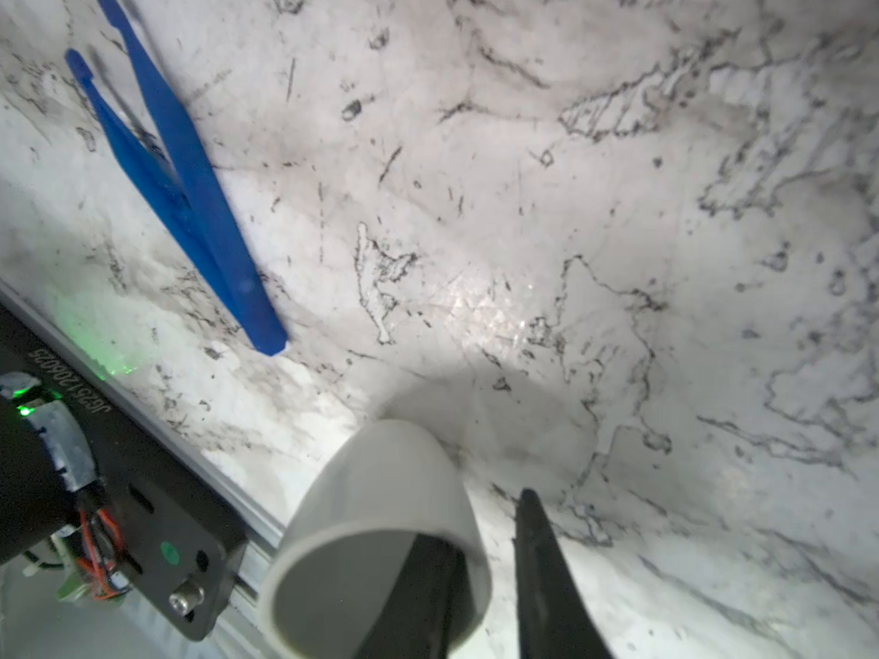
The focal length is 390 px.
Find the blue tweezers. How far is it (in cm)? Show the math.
Position in the image: (190, 206)
Edges: (144, 197), (208, 159)
Size in the image = sqrt((208 - 144)^2 + (197 - 159)^2) = 74 px
Real size: about 2.2 cm
Depth = focal length * real size / size in the image = 390 * 2.2 / 74 = 11.6 cm
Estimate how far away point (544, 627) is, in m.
0.059
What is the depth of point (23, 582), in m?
0.240
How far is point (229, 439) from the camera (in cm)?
14.5
